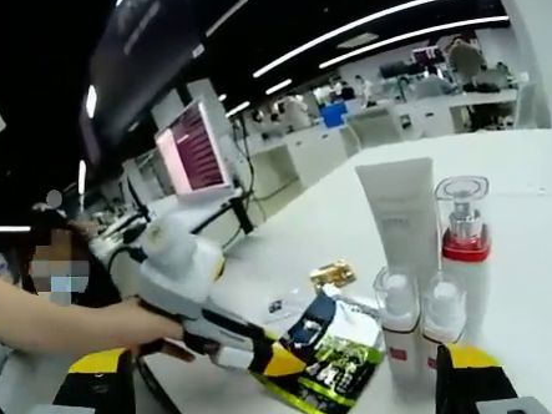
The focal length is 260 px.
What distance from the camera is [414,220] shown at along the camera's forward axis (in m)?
0.176

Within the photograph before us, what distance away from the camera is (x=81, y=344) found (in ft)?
0.573

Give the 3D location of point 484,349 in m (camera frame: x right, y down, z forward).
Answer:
(0.203, 0.132, 0.168)

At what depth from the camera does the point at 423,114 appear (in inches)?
78.20

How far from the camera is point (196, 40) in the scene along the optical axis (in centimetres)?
40.5

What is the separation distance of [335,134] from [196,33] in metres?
2.322

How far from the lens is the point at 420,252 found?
0.181 m

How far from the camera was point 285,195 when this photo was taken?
3761 mm

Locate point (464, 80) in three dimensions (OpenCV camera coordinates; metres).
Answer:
(2.580, -1.871, 2.694)

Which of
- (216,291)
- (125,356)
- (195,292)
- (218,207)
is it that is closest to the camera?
(125,356)

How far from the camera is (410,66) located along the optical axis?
15.003 ft

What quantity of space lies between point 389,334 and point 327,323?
4.73 inches

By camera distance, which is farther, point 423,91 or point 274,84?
point 274,84

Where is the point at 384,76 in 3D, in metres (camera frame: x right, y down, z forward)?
(2.376, -2.992, 5.072)

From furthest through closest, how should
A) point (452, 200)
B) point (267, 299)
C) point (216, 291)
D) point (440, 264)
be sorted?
point (216, 291) → point (267, 299) → point (440, 264) → point (452, 200)

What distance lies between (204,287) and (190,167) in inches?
22.14

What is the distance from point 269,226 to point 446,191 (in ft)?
1.947

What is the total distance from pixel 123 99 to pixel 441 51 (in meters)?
5.205

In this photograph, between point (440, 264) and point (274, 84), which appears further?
point (274, 84)

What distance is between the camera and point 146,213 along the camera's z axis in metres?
1.467

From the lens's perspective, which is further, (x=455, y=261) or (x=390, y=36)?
(x=390, y=36)

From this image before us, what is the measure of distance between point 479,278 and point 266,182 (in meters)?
3.854

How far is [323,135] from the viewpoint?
8.938 feet
